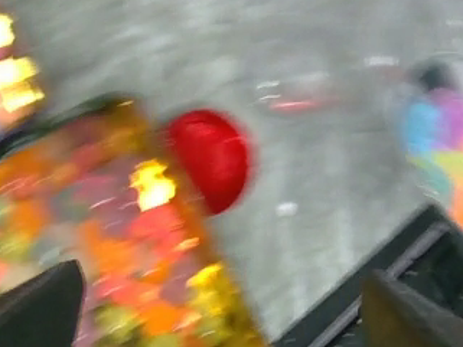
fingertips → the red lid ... 20.0 cm.
